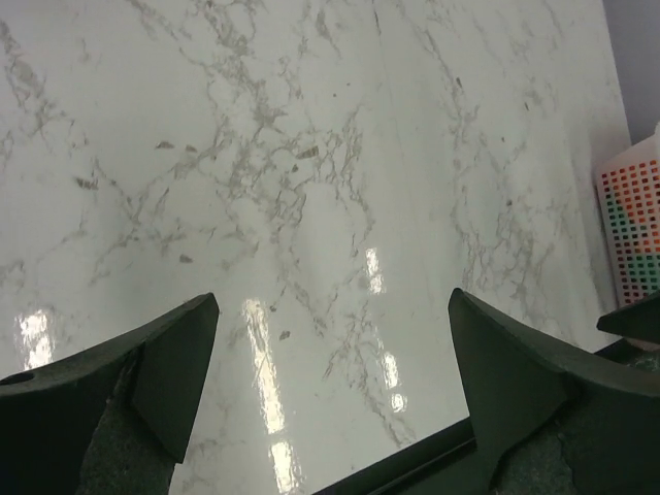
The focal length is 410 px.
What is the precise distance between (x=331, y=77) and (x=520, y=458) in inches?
15.08

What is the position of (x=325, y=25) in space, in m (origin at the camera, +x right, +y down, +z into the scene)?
(-0.010, -0.227, 0.406)

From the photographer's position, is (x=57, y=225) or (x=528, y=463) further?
(x=57, y=225)

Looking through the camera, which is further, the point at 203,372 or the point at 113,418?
the point at 203,372

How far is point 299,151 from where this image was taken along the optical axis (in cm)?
37.6

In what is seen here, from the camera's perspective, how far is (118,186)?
299mm

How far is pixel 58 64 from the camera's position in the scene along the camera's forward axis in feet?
0.946

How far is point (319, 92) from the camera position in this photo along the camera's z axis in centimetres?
39.3

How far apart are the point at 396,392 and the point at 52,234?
0.323 metres

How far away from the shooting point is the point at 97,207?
291 millimetres

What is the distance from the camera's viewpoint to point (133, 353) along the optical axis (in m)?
0.088

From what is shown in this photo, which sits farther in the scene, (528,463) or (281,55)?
(281,55)

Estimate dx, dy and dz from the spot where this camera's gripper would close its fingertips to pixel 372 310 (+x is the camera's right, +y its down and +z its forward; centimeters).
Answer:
(3.8, 4.2, 24.7)

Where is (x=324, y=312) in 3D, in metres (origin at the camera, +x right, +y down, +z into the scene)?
(-0.010, 0.058, 0.371)

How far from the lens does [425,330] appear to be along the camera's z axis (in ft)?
1.399

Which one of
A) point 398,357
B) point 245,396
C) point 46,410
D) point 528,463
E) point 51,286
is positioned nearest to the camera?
point 46,410

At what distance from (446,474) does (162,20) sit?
50.2 centimetres

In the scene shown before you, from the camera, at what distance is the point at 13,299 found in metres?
0.262

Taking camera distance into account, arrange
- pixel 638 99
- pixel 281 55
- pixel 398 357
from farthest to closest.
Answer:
1. pixel 638 99
2. pixel 398 357
3. pixel 281 55

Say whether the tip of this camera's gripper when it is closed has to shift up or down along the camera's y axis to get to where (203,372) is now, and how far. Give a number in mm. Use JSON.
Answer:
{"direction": "down", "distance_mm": 21}

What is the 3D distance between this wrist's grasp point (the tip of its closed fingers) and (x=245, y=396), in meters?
0.218

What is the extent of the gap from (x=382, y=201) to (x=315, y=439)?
23.5cm

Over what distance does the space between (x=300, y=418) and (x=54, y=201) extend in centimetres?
25.4

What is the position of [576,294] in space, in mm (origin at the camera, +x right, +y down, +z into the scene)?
(340, 64, 565)

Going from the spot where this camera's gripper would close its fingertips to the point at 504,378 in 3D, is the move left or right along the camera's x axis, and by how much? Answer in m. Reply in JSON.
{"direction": "right", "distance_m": 0.044}

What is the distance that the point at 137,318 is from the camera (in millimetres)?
296

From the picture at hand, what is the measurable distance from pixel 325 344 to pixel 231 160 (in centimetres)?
18.3
